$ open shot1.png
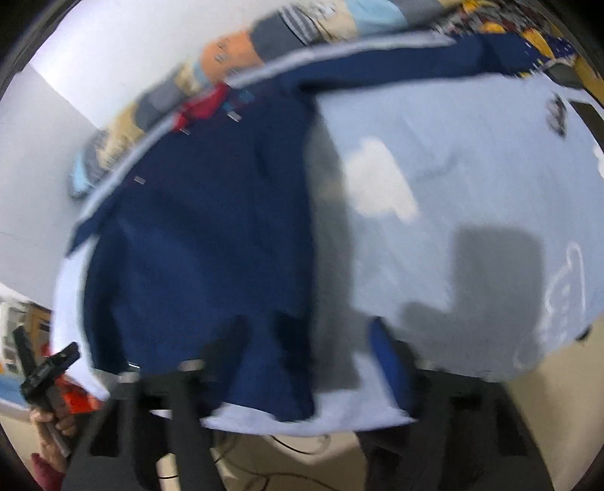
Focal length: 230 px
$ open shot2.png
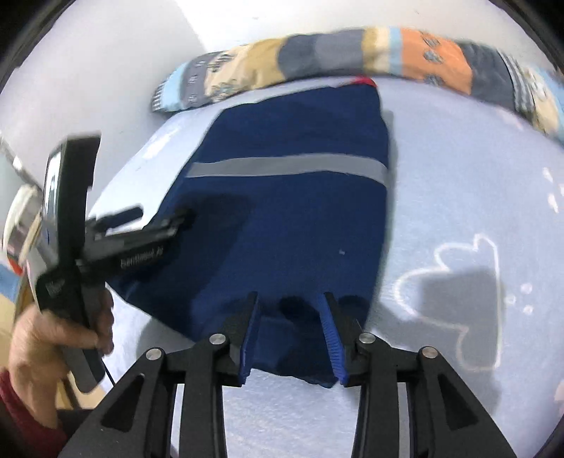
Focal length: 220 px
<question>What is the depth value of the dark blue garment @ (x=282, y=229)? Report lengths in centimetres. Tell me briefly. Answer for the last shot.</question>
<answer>Looks like 17.1 centimetres.</answer>
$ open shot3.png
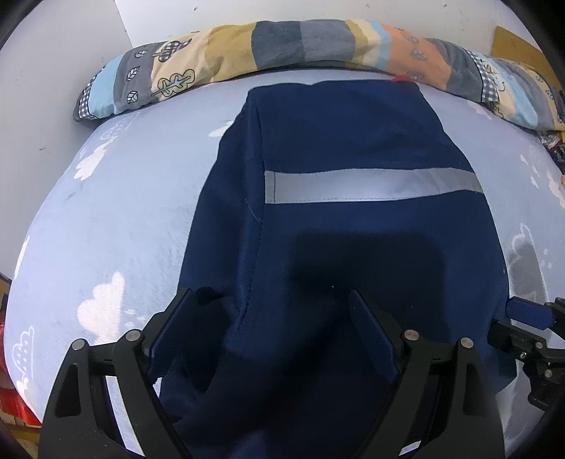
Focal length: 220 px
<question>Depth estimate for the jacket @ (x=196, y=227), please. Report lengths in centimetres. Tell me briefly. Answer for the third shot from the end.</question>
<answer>The depth is 21.0 centimetres.</answer>
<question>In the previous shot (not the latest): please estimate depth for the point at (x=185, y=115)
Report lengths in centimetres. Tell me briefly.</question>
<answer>The point at (x=185, y=115) sits about 62.3 centimetres away.</answer>
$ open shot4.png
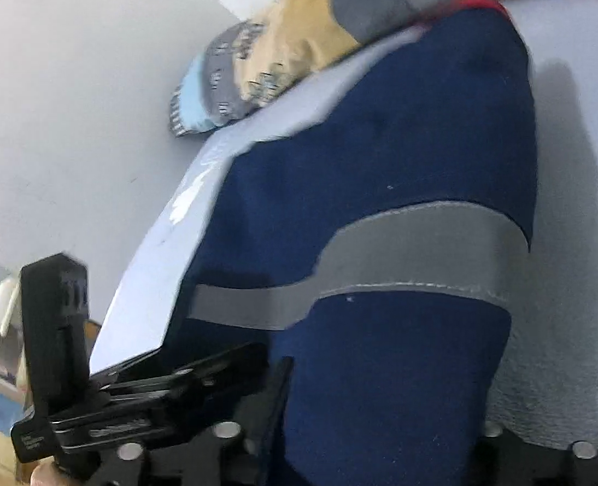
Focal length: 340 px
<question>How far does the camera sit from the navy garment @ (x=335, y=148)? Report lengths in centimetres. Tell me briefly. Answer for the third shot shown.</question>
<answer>Around 13.6 centimetres.</answer>
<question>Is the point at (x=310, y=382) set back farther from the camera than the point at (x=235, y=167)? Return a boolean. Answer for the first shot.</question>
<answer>false</answer>
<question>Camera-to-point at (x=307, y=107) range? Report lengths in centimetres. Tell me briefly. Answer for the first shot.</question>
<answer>Maybe 23.3 centimetres.</answer>
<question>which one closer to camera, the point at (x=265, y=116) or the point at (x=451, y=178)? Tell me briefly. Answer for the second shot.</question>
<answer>The point at (x=451, y=178) is closest.</answer>
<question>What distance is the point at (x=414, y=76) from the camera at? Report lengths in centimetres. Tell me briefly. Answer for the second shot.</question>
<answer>I'd estimate 31.3 centimetres.</answer>
